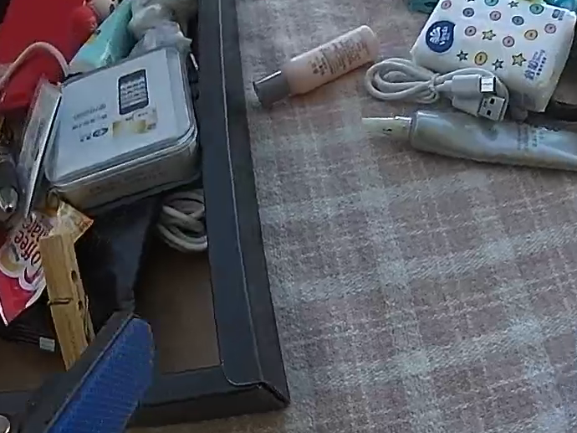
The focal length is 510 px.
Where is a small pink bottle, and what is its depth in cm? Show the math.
Location: (321, 65)
Endpoints: (255, 95), (377, 39)
Apparent size = √((377 − 255)² + (95 − 39)²) = 134 px
Actual size ≈ 7.3 cm
Distance = focal length × actual size / apparent size = 510 × 7.3 / 134 = 27.8 cm
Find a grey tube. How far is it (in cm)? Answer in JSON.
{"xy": [509, 141], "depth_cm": 24.1}
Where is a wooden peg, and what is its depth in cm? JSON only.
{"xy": [70, 291], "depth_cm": 16.2}
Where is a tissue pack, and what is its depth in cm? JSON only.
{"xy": [497, 40], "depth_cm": 24.5}
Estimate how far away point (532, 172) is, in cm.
24.1
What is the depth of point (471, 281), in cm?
21.2
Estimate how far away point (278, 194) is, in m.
0.241
